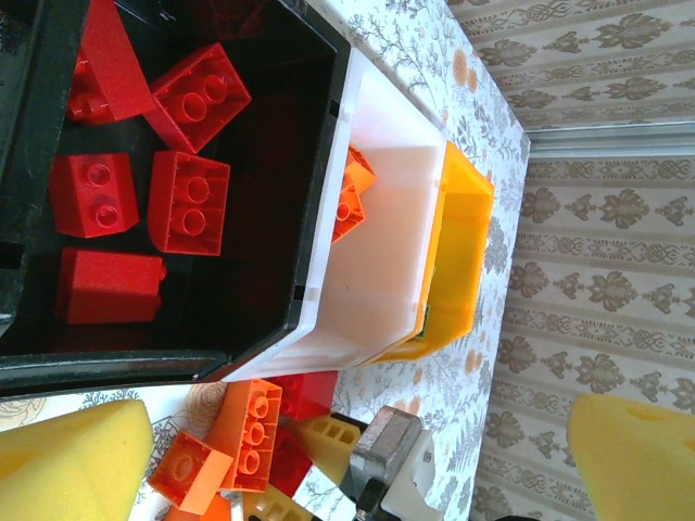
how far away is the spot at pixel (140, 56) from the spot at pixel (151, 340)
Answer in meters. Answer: about 0.133 m
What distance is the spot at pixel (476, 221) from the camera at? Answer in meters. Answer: about 0.397 m
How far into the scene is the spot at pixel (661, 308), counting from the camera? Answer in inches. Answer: about 26.1 in
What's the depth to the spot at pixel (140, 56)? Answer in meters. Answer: about 0.199 m
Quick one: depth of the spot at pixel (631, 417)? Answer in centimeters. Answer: about 7.7 cm
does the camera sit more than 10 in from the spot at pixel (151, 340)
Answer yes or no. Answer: no
